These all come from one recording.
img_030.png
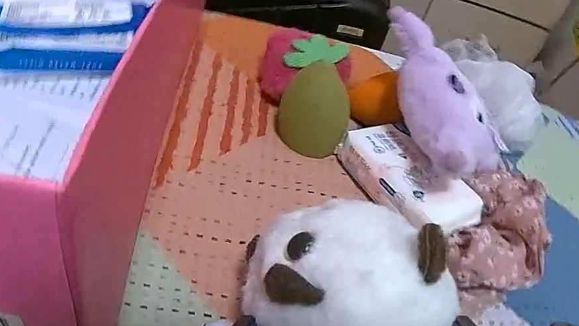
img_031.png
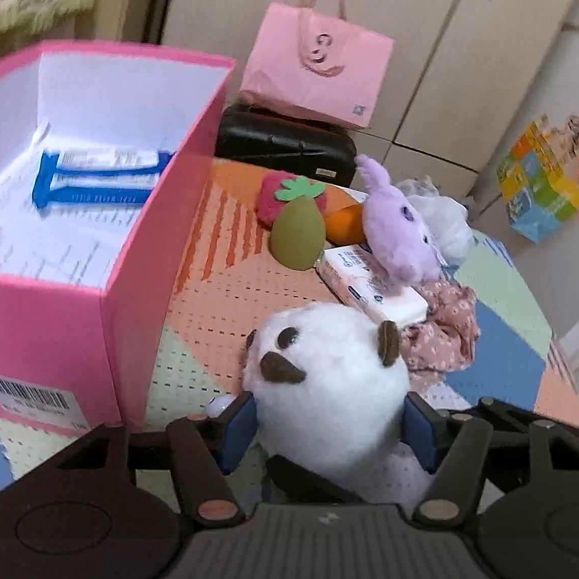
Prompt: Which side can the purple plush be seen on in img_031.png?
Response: right

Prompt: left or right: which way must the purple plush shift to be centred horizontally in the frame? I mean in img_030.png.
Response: left

